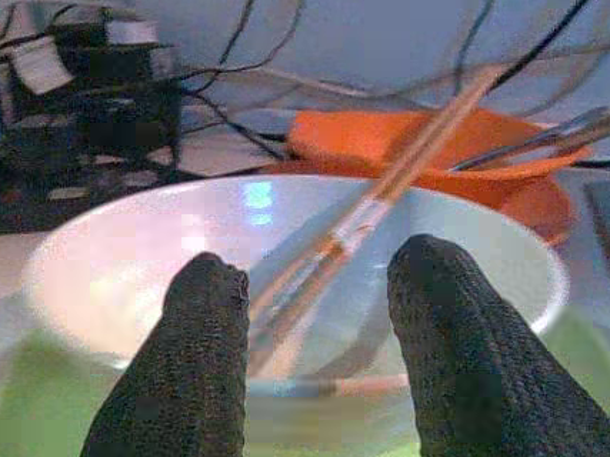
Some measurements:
> What distance is pixel (140, 396) from the camera at?
Options: 0.134 metres | 0.065 metres
0.065 metres
> I'd like the distance from the camera to pixel (432, 272).
Options: 0.148 metres | 0.033 metres | 0.054 metres | 0.089 metres
0.089 metres
> How far is pixel (186, 330) from me, looking through this camera?
Options: 0.039 metres | 0.010 metres | 0.019 metres | 0.077 metres
0.077 metres
> How far is pixel (459, 347) from where the picture was taken?
Options: 0.113 metres | 0.073 metres
0.073 metres
> Along the viewing direction, how far away is pixel (170, 389)?
Options: 0.034 metres | 0.017 metres | 0.066 metres | 0.129 metres
0.066 metres
> How far off is pixel (3, 449) from whoever took this picture?
Options: 1.269 metres | 0.177 metres | 0.341 metres | 0.658 metres
0.177 metres
> how far away is pixel (290, 369) from the camera in this shot
Options: 0.337 metres | 0.556 metres | 0.124 metres | 0.204 metres
0.204 metres
